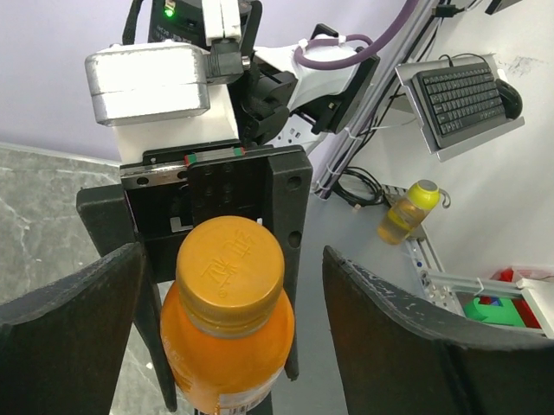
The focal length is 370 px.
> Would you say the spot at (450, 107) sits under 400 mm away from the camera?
No
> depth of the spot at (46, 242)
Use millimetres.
630 mm, roughly.
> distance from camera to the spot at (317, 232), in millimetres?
881 mm, roughly.
